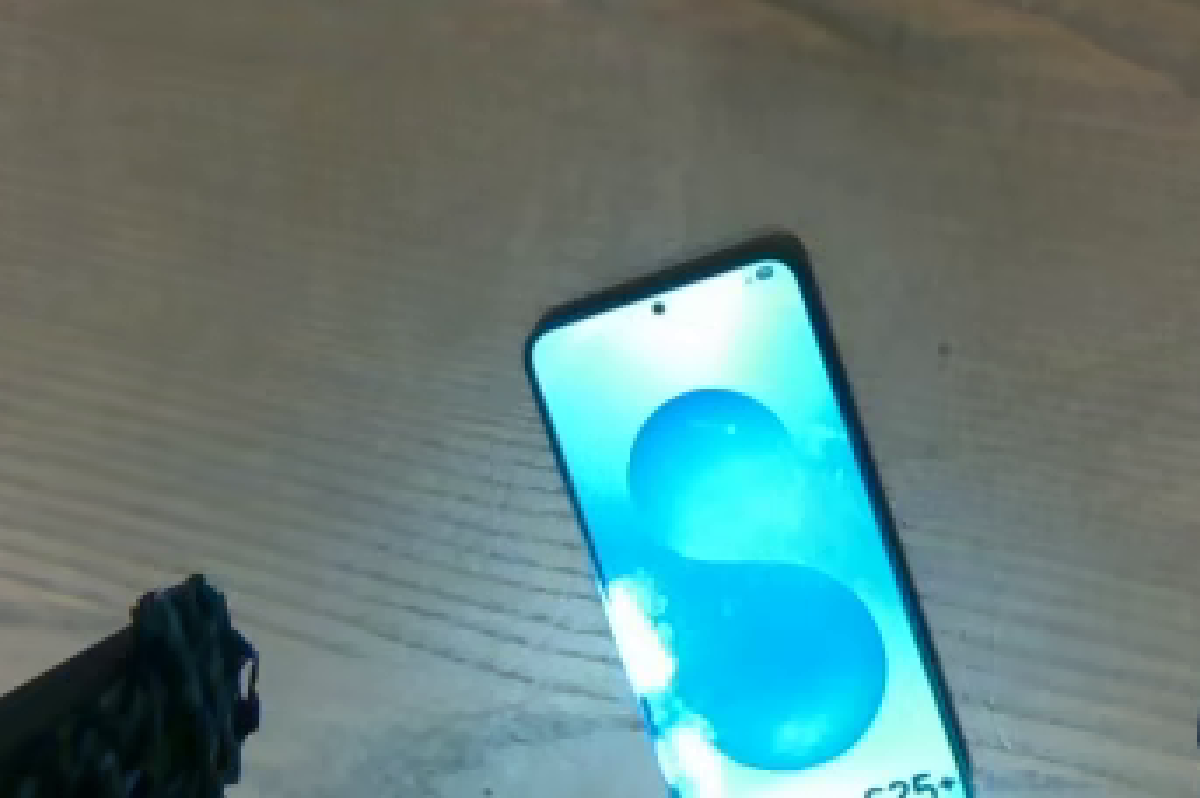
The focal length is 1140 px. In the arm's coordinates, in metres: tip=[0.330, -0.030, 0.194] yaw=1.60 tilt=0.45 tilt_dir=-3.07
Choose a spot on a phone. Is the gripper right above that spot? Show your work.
Phone: at (701, 421)
Spot straight below the gripper: (734, 406)
Offset right in the image ~ -0.008 m
Offset up in the image ~ -0.005 m
Image right, in the arm's axes = (cos(yaw), sin(yaw)) = (cos(1.60), sin(1.60)) = (-0.029, 1.000)
Image up, in the arm's axes = (-sin(yaw), cos(yaw)) = (-1.000, -0.029)
Move = offset right * image right + offset up * image up = -0.008 * (-0.029, 1.000) + (-0.005) * (-1.000, -0.029) = (0.005, -0.008) m
Target = tip + move = (0.330, -0.030) + (0.005, -0.008) = (0.335, -0.038) m
Distance to move = sqrt(0.005**2 + (-0.008)**2) = 0.009 m
Lined up (within 0.02 m)? 0.009 < 0.02, so yes
